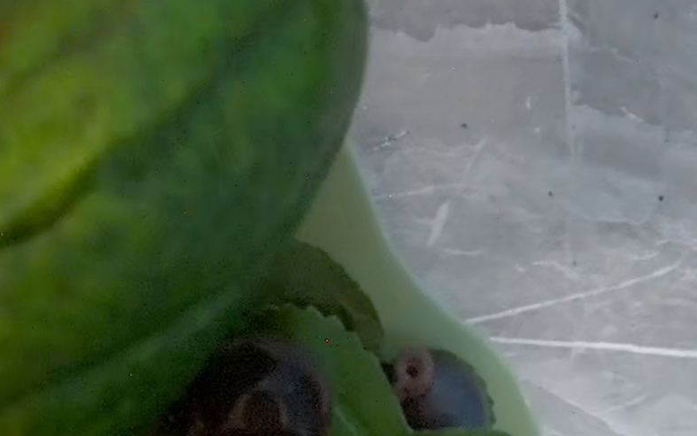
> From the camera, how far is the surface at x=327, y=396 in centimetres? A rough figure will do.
8
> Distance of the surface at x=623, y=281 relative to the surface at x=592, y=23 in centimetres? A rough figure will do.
6
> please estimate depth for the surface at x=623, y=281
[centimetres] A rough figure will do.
18
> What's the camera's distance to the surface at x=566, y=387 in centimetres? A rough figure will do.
18
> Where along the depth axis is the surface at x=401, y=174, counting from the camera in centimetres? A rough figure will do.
16
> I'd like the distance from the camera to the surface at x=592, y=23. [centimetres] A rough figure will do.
17
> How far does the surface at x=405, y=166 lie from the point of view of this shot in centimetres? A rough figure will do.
16
